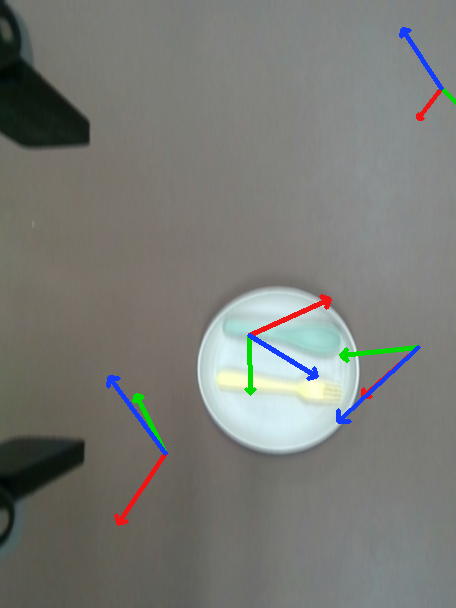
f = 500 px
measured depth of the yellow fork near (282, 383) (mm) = 617
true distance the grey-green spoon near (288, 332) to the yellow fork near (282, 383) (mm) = 65
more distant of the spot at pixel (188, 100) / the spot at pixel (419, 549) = spot at pixel (188, 100)
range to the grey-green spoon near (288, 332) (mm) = 614
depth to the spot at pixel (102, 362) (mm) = 673
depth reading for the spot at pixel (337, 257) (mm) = 623
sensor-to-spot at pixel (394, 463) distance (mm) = 591
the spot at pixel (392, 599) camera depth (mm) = 578
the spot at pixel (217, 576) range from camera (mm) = 622
